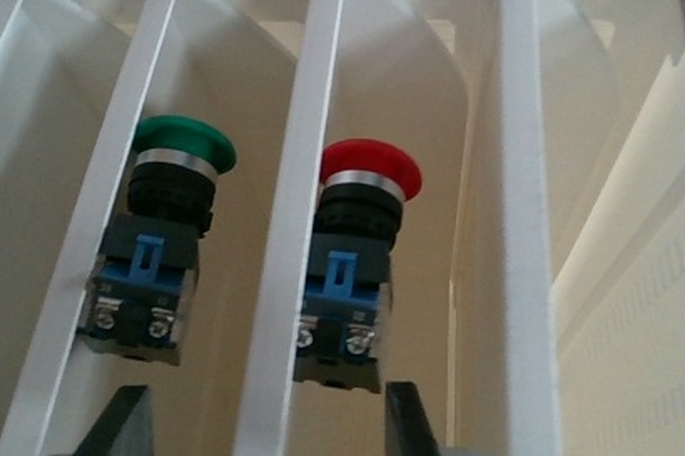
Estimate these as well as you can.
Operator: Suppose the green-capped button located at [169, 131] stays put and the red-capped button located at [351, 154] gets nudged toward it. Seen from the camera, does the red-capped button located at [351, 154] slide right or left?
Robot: Left.
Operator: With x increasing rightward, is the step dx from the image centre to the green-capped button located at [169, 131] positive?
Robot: No.
